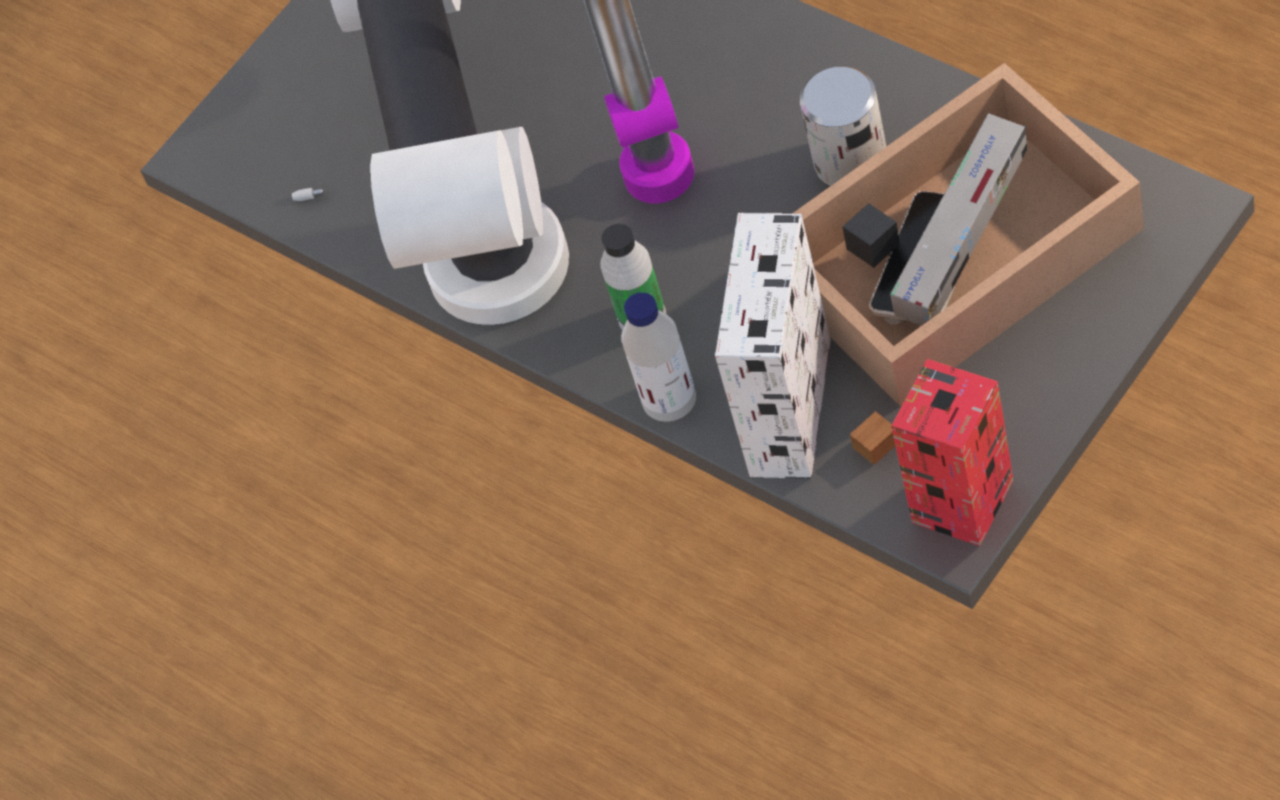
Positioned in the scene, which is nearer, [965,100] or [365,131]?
[965,100]

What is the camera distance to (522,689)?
4.089 meters

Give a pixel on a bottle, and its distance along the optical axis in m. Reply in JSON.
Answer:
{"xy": [657, 360], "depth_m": 3.070}

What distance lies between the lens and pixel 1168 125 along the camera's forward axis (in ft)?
14.382

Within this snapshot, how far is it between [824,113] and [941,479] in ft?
1.413

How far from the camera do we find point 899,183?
10.576ft

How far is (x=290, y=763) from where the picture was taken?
409.0 cm

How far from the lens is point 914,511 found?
3.022 m

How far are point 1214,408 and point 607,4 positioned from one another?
1.317 m

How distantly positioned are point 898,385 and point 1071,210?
26.9cm

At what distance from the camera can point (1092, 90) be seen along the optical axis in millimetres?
4438

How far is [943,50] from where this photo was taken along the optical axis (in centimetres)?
452.1

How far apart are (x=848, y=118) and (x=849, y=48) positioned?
0.208 metres

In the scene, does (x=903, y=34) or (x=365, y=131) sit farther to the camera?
(x=903, y=34)

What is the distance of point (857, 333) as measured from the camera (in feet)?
10.139

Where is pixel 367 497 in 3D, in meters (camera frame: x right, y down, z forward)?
(-0.353, 0.126, 4.287)

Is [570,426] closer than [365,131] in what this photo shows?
No

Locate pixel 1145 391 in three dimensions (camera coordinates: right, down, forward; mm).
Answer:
(636, -11, 4164)

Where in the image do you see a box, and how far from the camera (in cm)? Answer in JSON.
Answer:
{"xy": [953, 451], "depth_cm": 289.2}
